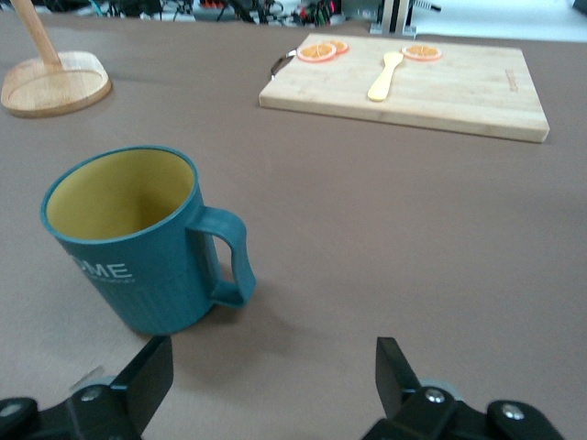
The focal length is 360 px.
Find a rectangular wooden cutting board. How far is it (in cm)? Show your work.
Pixel: (478, 91)
Edges: (287, 65), (538, 96)
Span in pixels = √((538 - 287)² + (96 - 65)²) = 253 px
True span ≈ 32.3 cm
Depth = focal length · true span / span in pixels = 360 · 32.3 / 253 = 46.0 cm
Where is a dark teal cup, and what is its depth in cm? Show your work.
Pixel: (127, 211)
Edges: (89, 159), (211, 306)
Span in pixels = √((211 - 89)² + (306 - 159)²) = 191 px
True span ≈ 12.0 cm
Depth = focal length · true span / span in pixels = 360 · 12.0 / 191 = 22.6 cm
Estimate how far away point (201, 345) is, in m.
0.23
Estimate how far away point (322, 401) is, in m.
0.20
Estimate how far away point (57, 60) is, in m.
0.56
